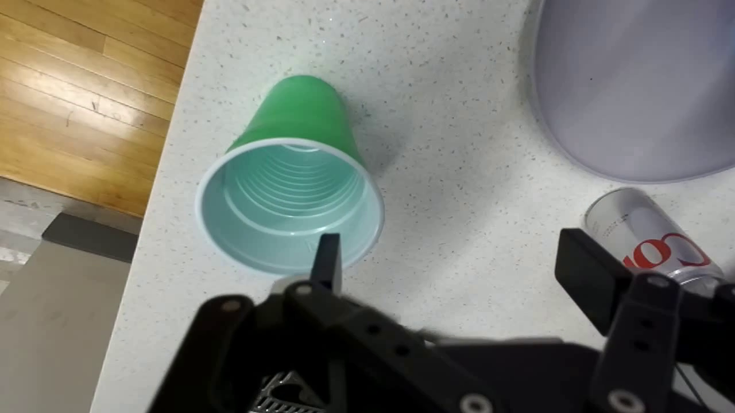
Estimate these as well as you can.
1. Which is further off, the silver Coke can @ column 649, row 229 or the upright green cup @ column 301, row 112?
The silver Coke can
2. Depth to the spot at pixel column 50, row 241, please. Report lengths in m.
Roughly 1.323 meters
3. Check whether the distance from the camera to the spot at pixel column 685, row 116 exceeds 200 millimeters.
Yes
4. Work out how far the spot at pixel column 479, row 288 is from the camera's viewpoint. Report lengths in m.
Roughly 0.441 meters
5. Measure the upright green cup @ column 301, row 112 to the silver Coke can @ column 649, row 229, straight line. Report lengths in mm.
Roughly 282 millimeters
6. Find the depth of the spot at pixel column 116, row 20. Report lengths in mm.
Roughly 1050 millimeters
